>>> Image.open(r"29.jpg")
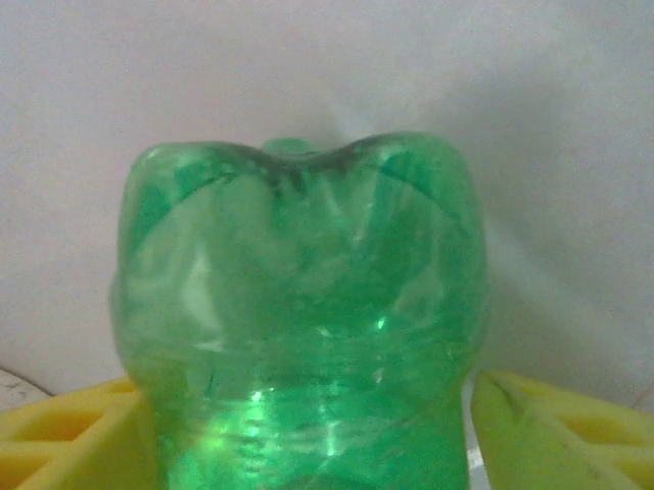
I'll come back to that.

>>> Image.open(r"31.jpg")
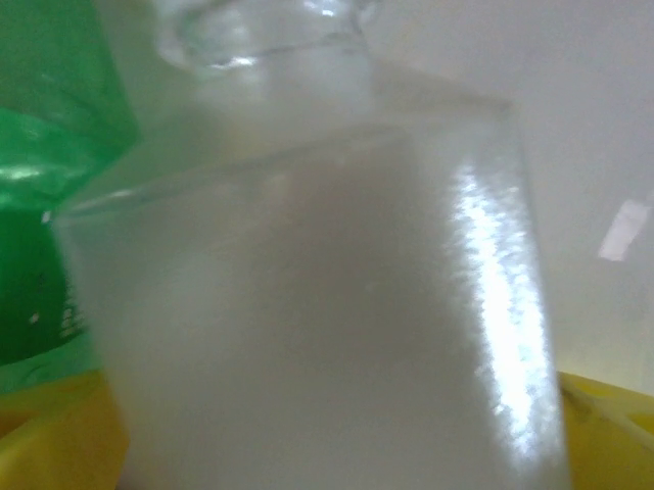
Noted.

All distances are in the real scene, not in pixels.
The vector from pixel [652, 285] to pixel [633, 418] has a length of 0.067 meters.
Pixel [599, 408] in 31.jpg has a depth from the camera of 0.071 meters.
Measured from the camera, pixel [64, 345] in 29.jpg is 0.149 meters away.
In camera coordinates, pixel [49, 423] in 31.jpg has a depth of 0.067 meters.
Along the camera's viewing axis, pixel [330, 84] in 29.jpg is 0.093 meters out.
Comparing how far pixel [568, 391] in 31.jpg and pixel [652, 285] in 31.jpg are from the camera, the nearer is pixel [568, 391] in 31.jpg.
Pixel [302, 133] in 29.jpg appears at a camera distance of 0.098 meters.
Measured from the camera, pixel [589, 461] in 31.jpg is 0.071 meters away.
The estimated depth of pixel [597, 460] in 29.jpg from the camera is 0.056 meters.
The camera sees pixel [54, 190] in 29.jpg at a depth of 0.131 meters.
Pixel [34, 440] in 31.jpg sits 0.063 meters from the camera.
